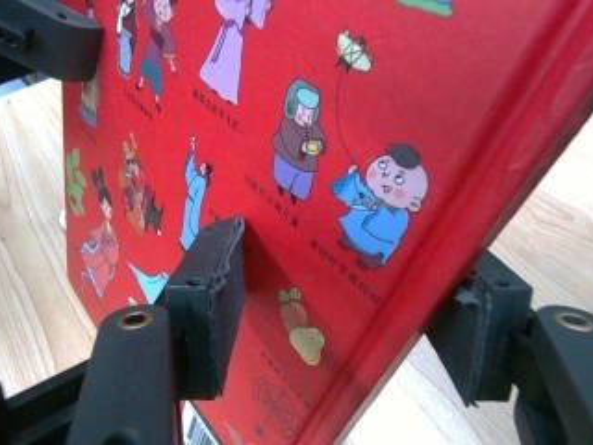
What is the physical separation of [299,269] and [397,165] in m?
0.03

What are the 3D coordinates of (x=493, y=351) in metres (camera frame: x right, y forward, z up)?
(0.034, 0.069, -0.022)

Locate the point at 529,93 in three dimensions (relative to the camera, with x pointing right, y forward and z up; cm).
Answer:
(2.9, 5.0, 1.6)

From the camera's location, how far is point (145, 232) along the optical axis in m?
0.15

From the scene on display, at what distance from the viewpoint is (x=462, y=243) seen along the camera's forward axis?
6.2cm

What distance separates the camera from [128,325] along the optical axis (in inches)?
2.58

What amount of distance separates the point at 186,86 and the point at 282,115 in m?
0.03

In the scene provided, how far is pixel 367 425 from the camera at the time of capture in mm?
192

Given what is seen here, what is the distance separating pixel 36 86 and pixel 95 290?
0.842ft

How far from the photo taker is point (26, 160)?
1.005ft

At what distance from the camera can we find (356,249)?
2.88 inches

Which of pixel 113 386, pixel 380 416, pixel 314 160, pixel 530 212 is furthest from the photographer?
pixel 530 212

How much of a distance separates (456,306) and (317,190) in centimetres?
3.3

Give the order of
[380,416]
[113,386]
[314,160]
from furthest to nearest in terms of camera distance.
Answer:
[380,416]
[314,160]
[113,386]

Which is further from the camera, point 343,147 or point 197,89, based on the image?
point 197,89

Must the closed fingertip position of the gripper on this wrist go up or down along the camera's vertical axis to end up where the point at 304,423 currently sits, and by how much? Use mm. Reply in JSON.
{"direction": "down", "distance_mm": 41}

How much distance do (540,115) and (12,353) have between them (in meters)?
0.26

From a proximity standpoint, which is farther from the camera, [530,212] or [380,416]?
[530,212]

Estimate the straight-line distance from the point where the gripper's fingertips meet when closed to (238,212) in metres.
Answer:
0.03

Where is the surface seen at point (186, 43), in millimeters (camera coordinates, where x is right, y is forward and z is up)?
(-26, 94, 42)

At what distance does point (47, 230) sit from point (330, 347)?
0.25m

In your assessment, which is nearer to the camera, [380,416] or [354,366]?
[354,366]

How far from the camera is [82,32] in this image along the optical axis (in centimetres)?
13.1

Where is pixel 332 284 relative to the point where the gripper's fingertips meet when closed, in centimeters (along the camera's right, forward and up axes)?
(-0.1, -3.3, -0.6)

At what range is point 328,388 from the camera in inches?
3.40

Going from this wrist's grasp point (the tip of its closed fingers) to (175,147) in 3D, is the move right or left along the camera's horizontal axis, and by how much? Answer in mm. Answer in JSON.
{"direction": "left", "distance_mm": 42}

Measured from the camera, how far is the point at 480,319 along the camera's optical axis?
68 mm
